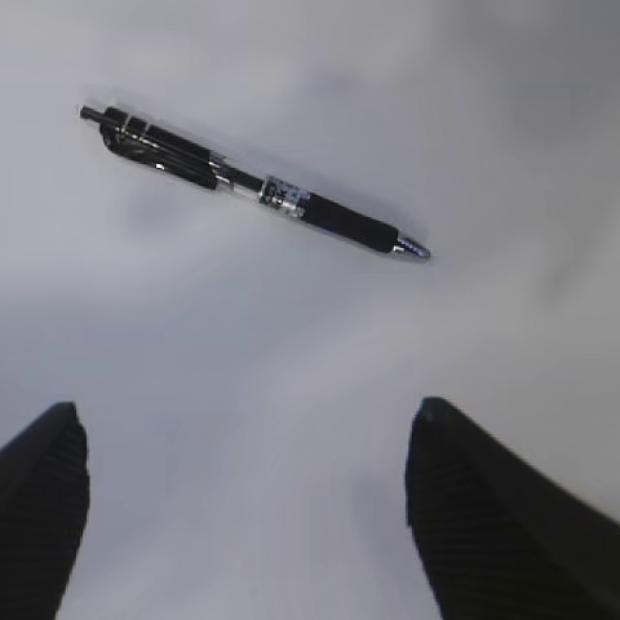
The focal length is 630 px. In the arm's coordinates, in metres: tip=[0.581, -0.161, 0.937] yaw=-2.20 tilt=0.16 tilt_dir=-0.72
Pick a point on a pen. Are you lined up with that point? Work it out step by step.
Pen: at (255, 190)
Going straight down, the gripper lands at: (232, 254)
Offset right in the picture ~ 0.009 m
Offset up in the picture ~ 0.027 m
Picture right, in the arm's axes = (cos(yaw), sin(yaw)) = (cos(-2.20), sin(-2.20)) = (-0.589, -0.808)
Picture up, in the arm's axes = (-sin(yaw), cos(yaw)) = (0.808, -0.589)
Move = offset right * picture right + offset up * picture up = 0.009 * (-0.589, -0.808) + 0.027 * (0.808, -0.589) = (0.017, -0.023) m
New position = tip + move = (0.581, -0.161) + (0.017, -0.023) = (0.598, -0.184) m
Length of the move = sqrt(0.017**2 + (-0.023)**2) = 0.029 m
Lined up (within 0.02 m)? 0.029 >= 0.02, so no
